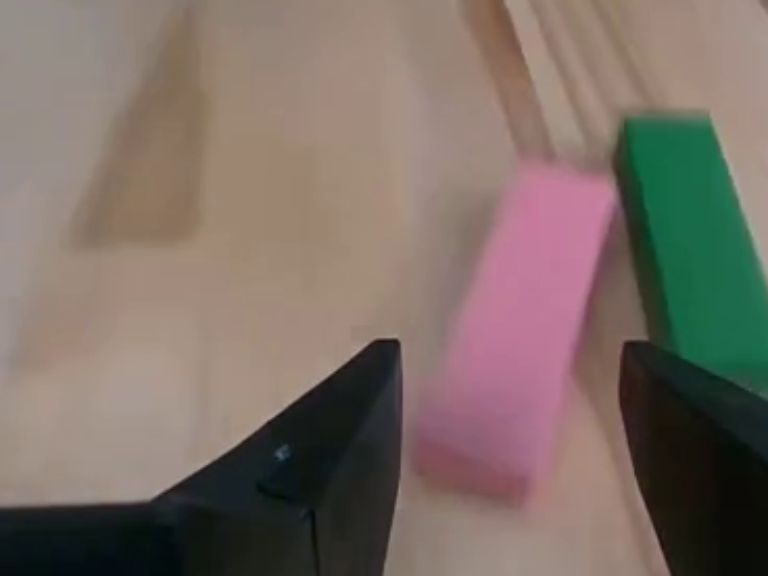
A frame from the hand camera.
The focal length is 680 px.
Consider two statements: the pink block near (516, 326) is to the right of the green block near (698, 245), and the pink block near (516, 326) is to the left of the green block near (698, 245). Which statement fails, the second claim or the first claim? the first claim
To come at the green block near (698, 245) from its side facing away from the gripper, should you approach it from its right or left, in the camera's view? right
